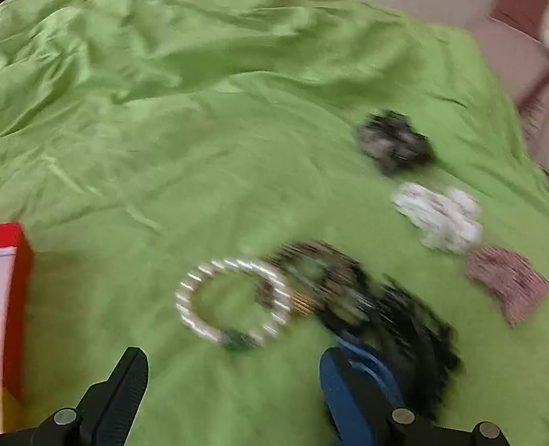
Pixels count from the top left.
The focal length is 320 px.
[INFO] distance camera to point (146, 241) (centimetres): 21.0
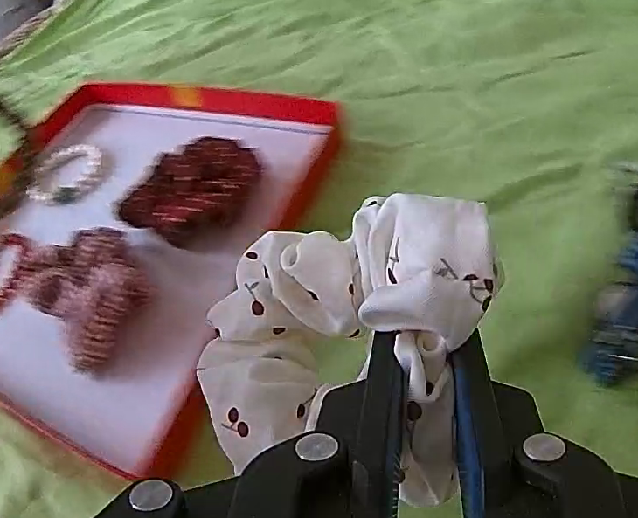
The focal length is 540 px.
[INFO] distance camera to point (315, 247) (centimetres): 13.3
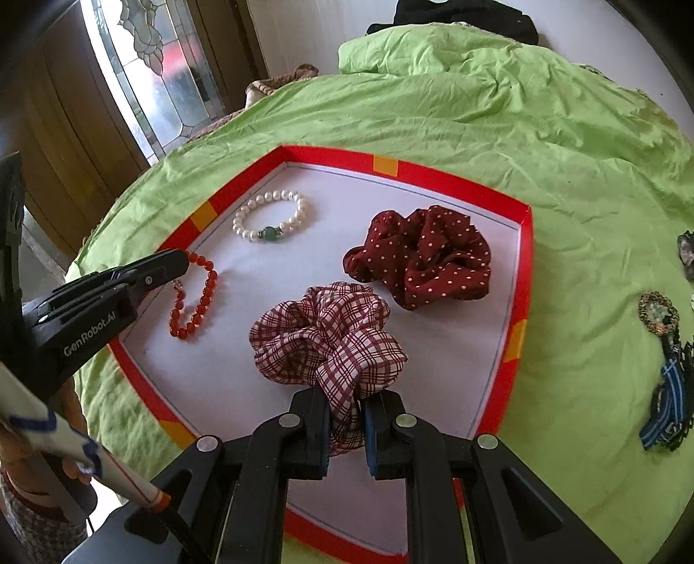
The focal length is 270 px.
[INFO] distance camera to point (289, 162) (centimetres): 27.5
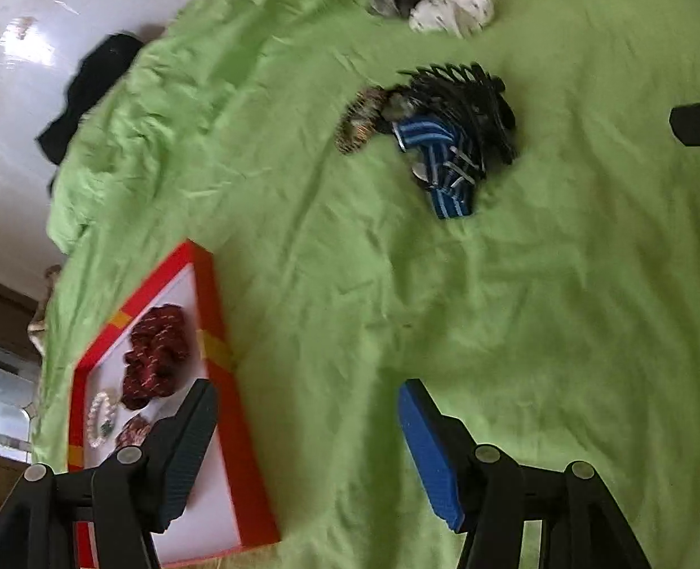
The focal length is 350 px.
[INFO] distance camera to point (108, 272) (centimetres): 45.4
